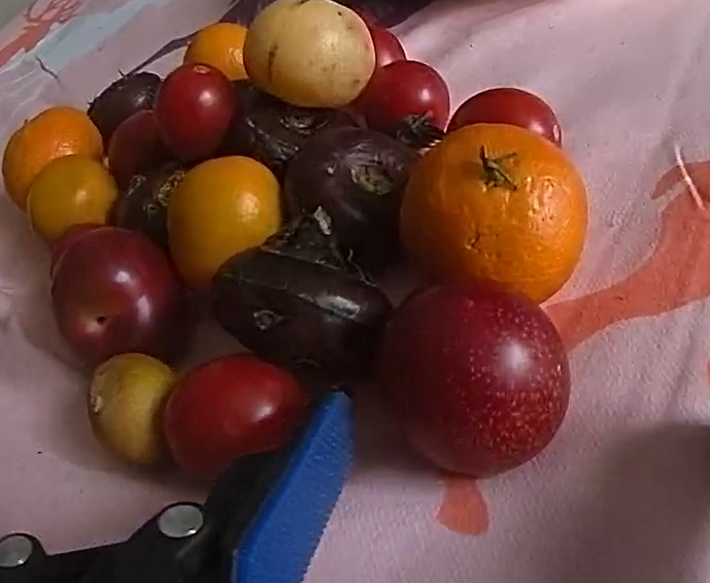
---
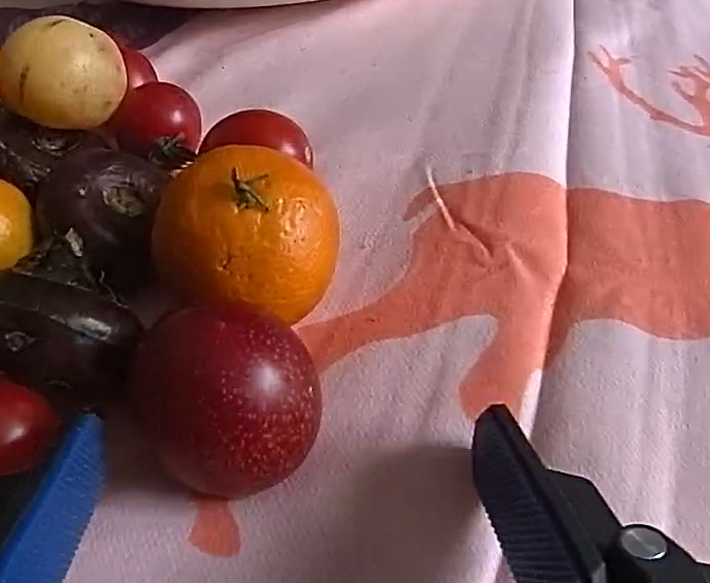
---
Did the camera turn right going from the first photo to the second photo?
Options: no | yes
yes
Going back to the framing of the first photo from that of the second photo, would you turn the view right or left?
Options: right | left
left
